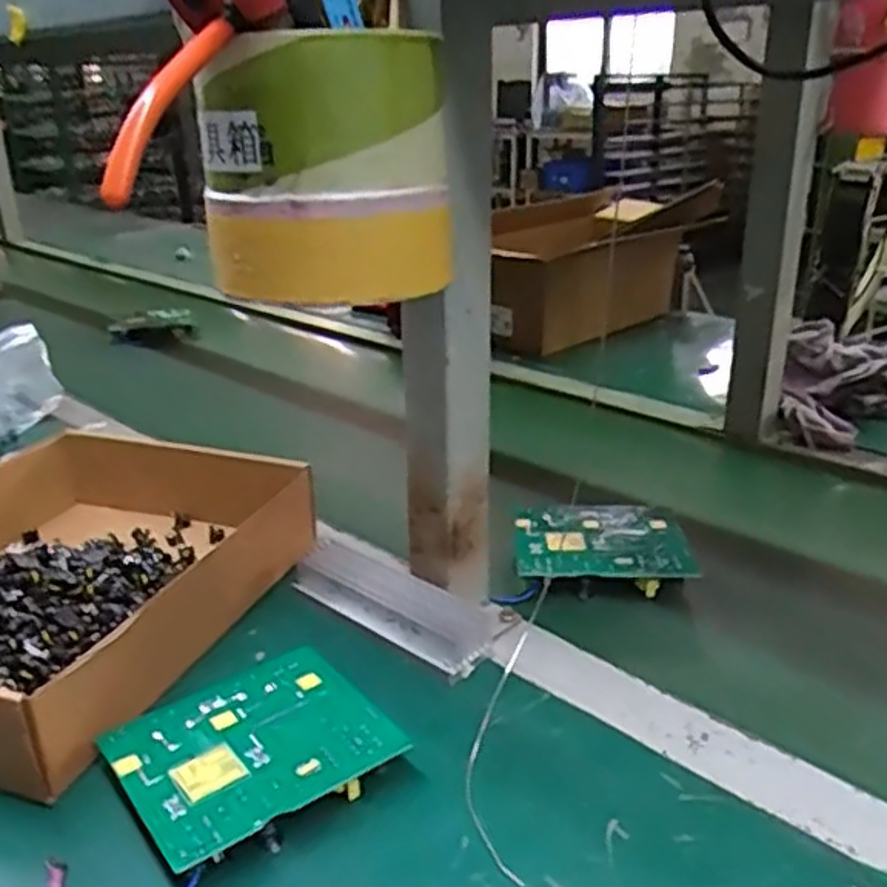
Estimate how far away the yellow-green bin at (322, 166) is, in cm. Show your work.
Edge pixels: (322, 28), (322, 306)
Real size: about 13.6 cm
Apparent size = 306 - 28 = 278 px
Focal length: about 870 px
Depth = focal length * real size / apparent size = 870 * 13.6 / 278 = 42.6 cm
